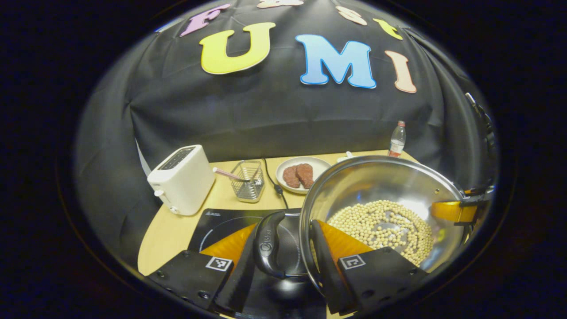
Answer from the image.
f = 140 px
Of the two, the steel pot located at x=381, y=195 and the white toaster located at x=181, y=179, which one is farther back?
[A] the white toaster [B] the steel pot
A
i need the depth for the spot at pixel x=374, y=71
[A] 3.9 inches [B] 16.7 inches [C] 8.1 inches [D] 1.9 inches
B
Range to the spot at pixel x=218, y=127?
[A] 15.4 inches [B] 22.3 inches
B
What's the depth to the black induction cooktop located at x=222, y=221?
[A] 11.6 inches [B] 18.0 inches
A
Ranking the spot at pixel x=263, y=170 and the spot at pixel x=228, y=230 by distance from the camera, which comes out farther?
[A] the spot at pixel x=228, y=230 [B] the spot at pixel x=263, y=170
B
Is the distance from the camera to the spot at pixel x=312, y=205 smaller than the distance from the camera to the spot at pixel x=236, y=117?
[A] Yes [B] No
A
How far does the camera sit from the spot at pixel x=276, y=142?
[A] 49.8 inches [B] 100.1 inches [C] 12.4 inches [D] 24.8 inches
D
